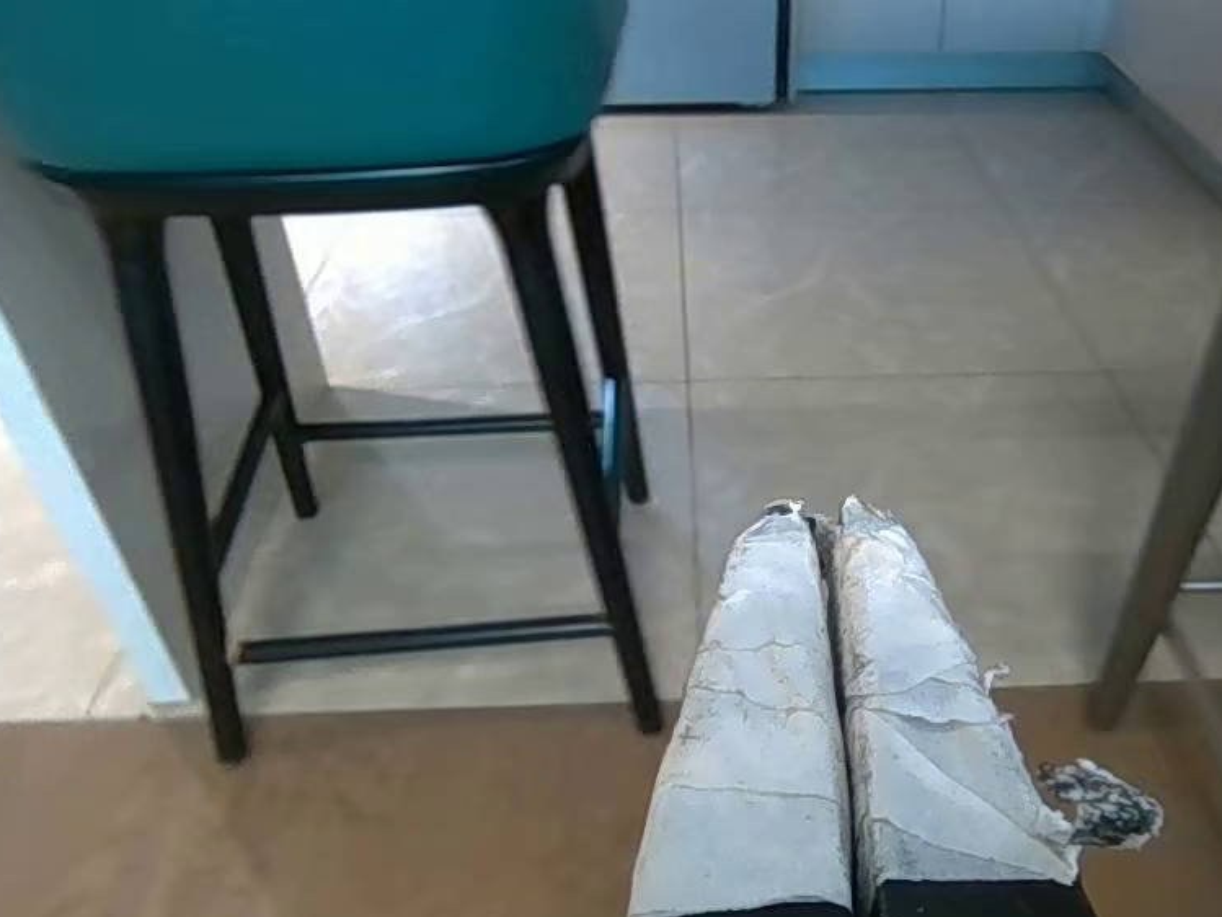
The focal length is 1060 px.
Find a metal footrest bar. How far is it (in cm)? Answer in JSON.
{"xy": [580, 625], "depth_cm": 92.9}
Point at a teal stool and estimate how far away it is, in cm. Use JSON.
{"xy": [224, 111], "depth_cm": 59.4}
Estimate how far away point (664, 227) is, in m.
1.835
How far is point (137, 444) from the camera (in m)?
0.950
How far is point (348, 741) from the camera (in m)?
0.996
